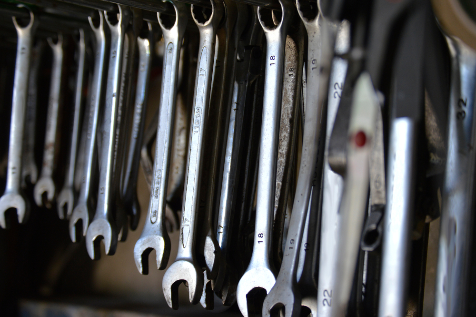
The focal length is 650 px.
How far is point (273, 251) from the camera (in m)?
0.435
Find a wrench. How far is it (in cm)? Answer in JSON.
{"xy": [107, 149], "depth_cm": 49.7}
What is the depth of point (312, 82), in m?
0.399
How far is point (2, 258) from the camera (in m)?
0.631
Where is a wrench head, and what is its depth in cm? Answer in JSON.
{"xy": [180, 277], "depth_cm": 43.8}
